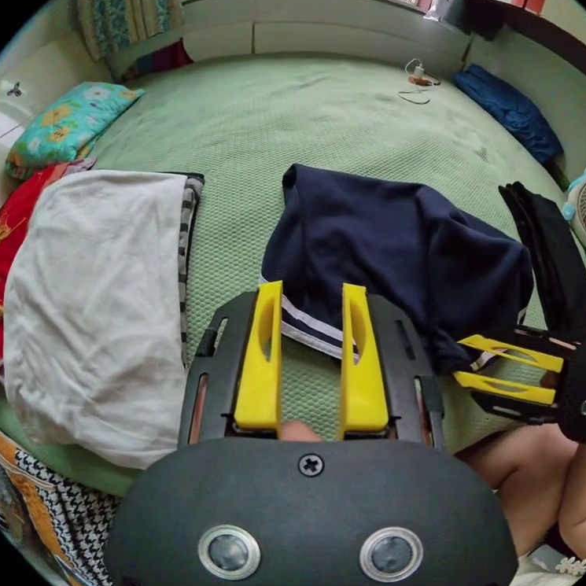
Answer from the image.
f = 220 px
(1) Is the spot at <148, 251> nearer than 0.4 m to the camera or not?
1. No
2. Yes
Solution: 2
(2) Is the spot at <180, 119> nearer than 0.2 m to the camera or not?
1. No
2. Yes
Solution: 1
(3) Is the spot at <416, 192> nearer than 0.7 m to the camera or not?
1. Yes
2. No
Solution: 1
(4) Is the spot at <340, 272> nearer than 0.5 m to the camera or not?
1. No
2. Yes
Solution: 2
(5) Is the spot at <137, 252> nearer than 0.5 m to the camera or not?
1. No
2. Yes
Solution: 2
